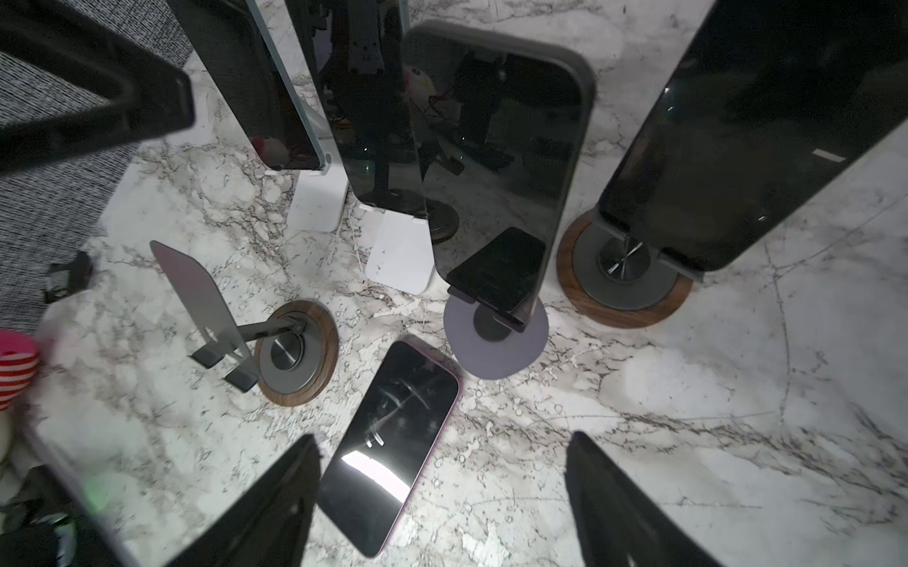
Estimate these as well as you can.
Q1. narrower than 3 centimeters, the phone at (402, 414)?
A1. No.

